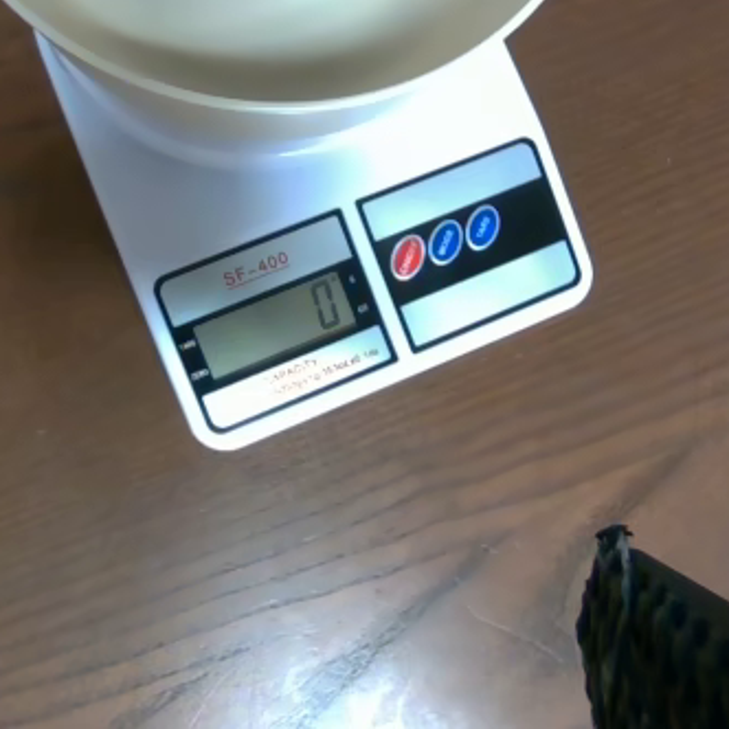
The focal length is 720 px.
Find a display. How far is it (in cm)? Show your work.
Position in the image: (301, 315)
Endpoints: (203, 351), (343, 299)
Apparent size = √((343 − 203)² + (351 − 299)²) = 149 px
Physical size ≈ 5.0 cm
Depth = focal length × physical size / apparent size = 720 × 5.0 / 149 = 24.2 cm
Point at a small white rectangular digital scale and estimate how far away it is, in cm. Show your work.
Position in the image: (341, 260)
Endpoints: (118, 252), (525, 92)
Apparent size = √((525 − 118)² + (252 − 92)²) = 437 px
Physical size ≈ 15.1 cm
Depth = focal length × physical size / apparent size = 720 × 15.1 / 437 = 24.9 cm
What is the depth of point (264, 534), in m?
0.248
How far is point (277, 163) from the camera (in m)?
0.239
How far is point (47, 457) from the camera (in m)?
0.245
